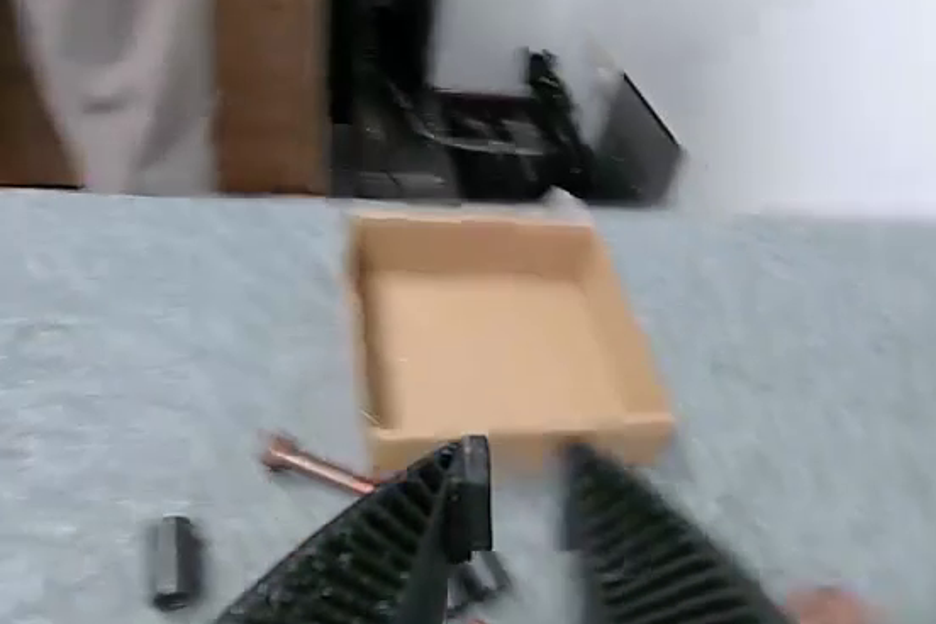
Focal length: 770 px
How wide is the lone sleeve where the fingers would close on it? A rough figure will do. 2 cm
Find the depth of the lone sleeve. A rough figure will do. 33 cm
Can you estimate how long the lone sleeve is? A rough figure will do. 4 cm
